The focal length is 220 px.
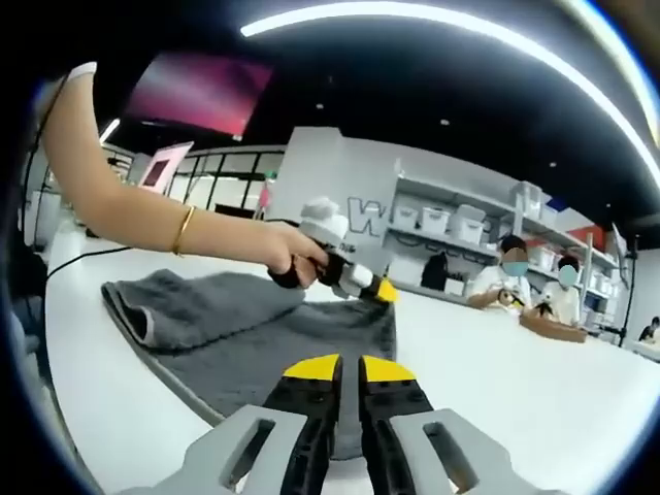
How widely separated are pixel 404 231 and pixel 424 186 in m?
0.584

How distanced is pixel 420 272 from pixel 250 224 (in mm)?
2391

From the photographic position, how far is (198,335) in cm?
16.5

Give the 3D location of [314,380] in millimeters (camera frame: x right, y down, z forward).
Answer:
(-12, 50, 79)

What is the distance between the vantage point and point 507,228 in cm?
242.2

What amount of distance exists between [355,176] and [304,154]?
0.814 m

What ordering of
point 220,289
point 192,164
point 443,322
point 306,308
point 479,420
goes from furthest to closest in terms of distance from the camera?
point 192,164
point 443,322
point 306,308
point 220,289
point 479,420

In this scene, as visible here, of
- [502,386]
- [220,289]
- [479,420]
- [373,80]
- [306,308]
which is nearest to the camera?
[479,420]

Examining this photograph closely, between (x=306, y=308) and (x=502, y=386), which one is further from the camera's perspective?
(x=306, y=308)

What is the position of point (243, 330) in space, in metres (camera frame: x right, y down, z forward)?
(-0.118, 0.086, 0.231)

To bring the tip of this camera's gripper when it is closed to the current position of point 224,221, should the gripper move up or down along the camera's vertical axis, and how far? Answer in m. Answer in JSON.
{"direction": "up", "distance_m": 0.092}

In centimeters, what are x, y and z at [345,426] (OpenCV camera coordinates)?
(0.2, 12.1, 12.3)

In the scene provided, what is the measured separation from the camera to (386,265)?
1909 millimetres

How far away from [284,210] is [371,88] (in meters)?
1.975

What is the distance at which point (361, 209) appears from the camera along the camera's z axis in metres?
2.895

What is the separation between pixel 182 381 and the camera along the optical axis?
112 millimetres

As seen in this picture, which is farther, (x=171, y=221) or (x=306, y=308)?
(x=306, y=308)

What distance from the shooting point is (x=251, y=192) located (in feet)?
12.140

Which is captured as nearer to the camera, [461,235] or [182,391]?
[182,391]

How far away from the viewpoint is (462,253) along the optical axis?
8.492 feet

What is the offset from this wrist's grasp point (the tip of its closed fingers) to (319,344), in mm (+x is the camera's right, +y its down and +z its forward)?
(-42, 55, 132)

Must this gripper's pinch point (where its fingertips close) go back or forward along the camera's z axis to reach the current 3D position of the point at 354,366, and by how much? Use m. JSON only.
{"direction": "forward", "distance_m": 0.093}

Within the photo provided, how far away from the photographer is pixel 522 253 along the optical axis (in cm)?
114.8

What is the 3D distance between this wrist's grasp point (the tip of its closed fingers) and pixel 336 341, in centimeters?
16.6

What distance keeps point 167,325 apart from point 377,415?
204 millimetres

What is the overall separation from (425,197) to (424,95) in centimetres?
129.5

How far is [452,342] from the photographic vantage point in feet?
1.297
